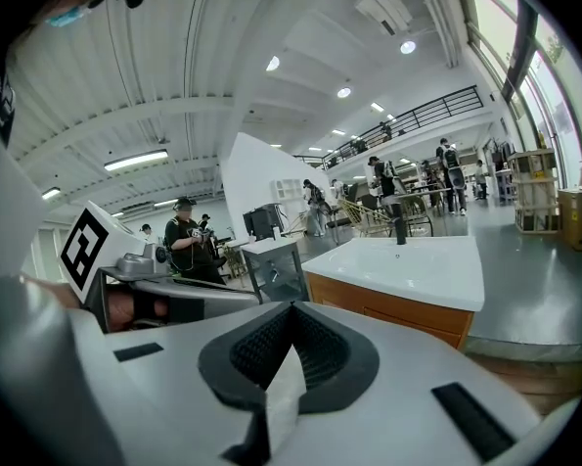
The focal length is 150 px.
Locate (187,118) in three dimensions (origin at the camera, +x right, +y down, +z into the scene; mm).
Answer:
(-1625, -1777, 1669)

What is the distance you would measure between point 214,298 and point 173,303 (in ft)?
0.110

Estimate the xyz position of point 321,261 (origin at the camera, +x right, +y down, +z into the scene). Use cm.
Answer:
(13.2, 12.6, 62.8)

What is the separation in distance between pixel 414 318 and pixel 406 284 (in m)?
0.091

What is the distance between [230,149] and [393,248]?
3251 mm

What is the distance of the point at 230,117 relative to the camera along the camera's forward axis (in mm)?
1773

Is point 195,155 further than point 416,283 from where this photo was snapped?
Yes

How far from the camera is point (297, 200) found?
4.637 m

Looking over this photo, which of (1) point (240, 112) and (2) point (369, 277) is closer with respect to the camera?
(2) point (369, 277)

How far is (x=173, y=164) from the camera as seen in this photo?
2804 mm

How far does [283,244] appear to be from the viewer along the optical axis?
1.379m

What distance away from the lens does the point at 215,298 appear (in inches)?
4.08

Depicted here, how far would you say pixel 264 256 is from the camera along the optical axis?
4.042ft

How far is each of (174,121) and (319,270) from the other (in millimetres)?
2880

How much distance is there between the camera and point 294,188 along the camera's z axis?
15.267 feet

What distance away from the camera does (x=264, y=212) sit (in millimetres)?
3034

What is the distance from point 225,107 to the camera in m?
1.555

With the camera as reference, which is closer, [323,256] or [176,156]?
[323,256]

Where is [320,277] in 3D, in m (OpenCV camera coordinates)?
(0.115, 0.176, 0.563)

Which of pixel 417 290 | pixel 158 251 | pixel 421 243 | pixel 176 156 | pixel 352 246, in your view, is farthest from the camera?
pixel 176 156

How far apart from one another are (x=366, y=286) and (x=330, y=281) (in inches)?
6.15

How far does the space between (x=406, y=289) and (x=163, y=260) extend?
0.443 m

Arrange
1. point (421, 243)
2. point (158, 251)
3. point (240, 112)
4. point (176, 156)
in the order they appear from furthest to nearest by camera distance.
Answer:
point (176, 156)
point (240, 112)
point (421, 243)
point (158, 251)
